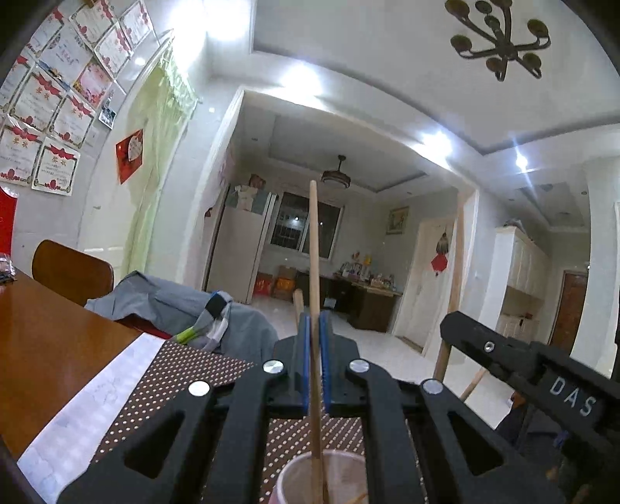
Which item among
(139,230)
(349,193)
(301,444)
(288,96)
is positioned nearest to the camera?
(301,444)

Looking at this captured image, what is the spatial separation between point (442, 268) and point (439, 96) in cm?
226.8

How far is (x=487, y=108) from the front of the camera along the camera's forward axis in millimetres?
1290

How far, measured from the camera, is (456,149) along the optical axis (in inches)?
80.62

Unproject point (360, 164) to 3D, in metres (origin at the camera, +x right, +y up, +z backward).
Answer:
(0.736, 1.426, -3.362)

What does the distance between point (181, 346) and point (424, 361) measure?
9.570 feet

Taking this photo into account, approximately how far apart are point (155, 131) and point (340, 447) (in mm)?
1865

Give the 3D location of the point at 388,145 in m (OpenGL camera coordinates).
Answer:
(0.809, 1.203, -2.240)

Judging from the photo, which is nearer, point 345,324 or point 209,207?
point 209,207

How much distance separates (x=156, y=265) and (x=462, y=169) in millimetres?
3389

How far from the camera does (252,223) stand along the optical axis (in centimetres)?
313.8

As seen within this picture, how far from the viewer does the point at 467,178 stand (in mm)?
2362

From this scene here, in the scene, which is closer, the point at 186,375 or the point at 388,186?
the point at 186,375

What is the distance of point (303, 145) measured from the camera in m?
3.15

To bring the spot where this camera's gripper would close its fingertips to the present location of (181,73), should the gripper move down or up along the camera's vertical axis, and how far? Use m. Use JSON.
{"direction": "up", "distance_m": 1.306}

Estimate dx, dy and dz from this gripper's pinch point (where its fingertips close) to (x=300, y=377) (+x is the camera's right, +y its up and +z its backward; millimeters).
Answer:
(-4, -5, 57)

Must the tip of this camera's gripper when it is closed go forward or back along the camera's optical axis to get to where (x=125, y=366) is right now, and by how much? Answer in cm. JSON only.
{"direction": "forward", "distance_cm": 11.1}

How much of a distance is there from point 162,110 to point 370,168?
296.7cm

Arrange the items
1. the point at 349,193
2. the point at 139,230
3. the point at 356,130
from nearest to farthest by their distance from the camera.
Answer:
the point at 139,230, the point at 356,130, the point at 349,193

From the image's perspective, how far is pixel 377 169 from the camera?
3387 mm

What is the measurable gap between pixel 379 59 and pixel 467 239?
2231 mm

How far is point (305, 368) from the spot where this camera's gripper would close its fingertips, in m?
0.05

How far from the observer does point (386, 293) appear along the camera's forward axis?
348.5 centimetres

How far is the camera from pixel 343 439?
0.25 metres

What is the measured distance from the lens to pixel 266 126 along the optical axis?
258.0 centimetres

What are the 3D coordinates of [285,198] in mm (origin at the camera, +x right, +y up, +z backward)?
(-475, 1074, -4153)

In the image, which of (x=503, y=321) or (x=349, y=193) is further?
(x=349, y=193)
